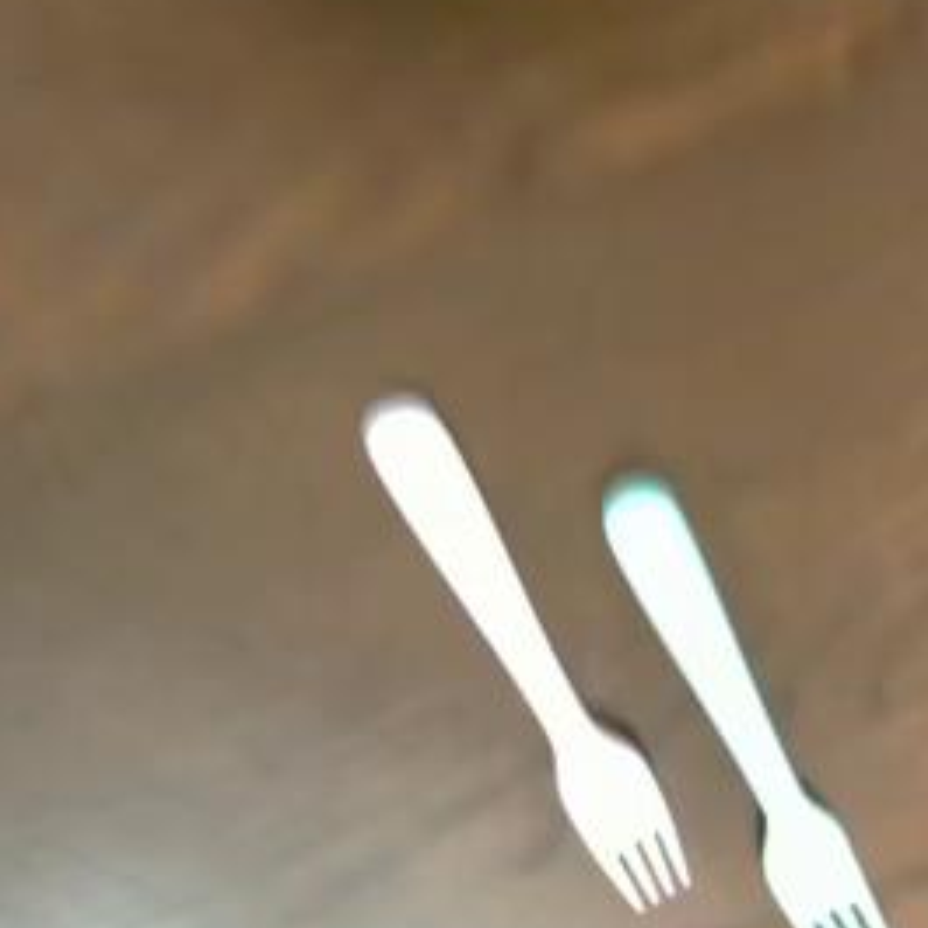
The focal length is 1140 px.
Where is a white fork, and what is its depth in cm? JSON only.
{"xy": [611, 793], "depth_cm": 33.1}
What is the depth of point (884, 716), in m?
0.339
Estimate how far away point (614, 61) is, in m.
0.328
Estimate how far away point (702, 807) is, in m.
0.334
